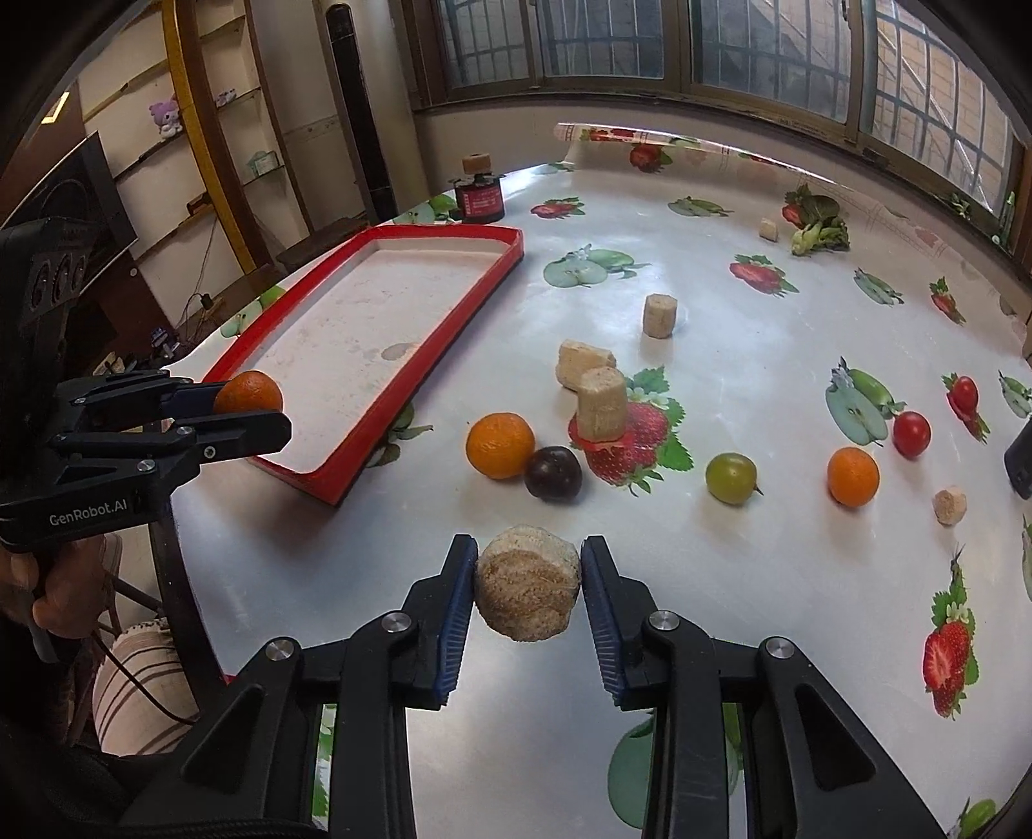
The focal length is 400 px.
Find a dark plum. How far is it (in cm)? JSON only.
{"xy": [553, 473], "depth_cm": 18.8}
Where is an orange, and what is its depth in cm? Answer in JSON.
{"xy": [249, 392], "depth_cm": 13.9}
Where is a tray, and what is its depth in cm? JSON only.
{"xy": [381, 323], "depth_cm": 31.4}
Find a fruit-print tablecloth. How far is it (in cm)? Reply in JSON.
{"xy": [742, 568], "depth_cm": 16.7}
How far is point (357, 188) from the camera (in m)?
1.762
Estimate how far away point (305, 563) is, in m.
0.191
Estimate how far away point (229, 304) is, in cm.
141.9
